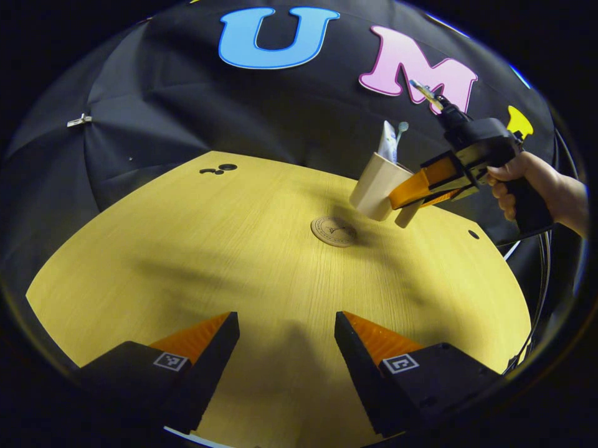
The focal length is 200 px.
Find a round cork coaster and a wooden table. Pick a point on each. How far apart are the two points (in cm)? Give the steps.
Round cork coaster: at (334, 231), depth ~ 36.0 cm
Wooden table: at (203, 249), depth ~ 27.1 cm
Offset in the image plane ~ 21.0 cm
Depth offset = 36.0 - 27.1 = 8.9 cm
Straight-line distance = sqrt(offset in the image plane**2 + depth offset**2) = sqrt(21.0**2 + 8.9**2) = 22.8 cm
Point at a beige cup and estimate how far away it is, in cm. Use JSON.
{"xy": [372, 186], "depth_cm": 26.0}
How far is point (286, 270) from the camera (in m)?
0.27
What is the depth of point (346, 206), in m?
0.45
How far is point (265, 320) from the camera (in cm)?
20.1
